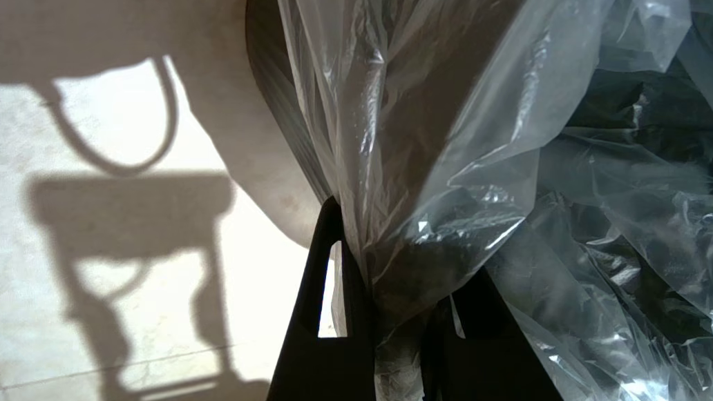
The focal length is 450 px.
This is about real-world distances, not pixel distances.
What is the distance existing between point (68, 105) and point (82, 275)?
0.462 feet

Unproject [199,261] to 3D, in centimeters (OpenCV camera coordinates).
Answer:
(-14.1, 5.5, 39.4)

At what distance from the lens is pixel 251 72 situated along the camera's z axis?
338mm

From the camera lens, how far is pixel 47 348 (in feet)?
1.227

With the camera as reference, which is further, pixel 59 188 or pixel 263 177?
pixel 263 177

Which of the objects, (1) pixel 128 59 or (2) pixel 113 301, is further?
(2) pixel 113 301

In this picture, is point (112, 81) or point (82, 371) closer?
point (112, 81)

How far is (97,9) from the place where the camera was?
28.3cm

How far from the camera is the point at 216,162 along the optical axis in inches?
14.13

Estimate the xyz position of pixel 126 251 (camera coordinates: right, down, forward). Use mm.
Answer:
(-190, 42, 363)

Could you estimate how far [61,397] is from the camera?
15.87 inches

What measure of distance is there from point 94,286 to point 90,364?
0.293ft

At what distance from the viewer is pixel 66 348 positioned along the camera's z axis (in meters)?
0.381

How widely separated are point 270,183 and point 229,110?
73 millimetres

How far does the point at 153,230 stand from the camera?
363 millimetres

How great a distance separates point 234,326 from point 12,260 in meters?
0.197

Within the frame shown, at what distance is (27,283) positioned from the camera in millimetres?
341
